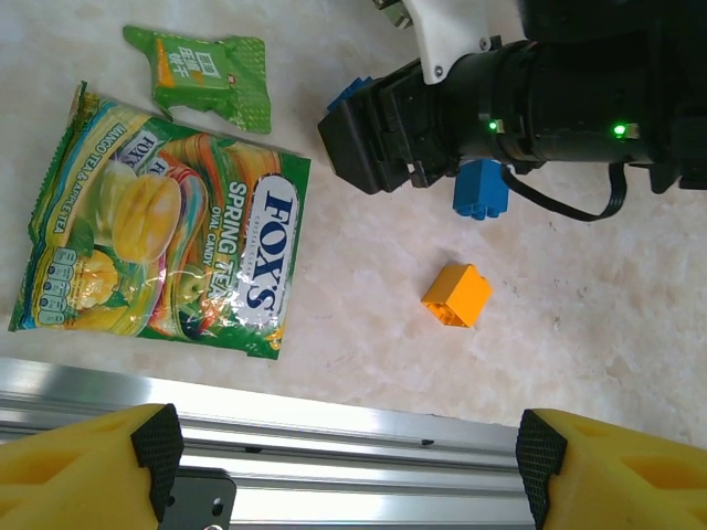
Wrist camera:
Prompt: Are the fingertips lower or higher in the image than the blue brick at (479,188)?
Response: In the image, the fingertips appear lower than the blue brick at (479,188).

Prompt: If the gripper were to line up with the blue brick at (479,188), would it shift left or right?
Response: Easy: right.

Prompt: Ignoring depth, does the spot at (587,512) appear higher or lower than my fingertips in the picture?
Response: The spot at (587,512) is lower in the picture.

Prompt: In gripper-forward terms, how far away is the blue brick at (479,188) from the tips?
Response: It's 10.7 inches.

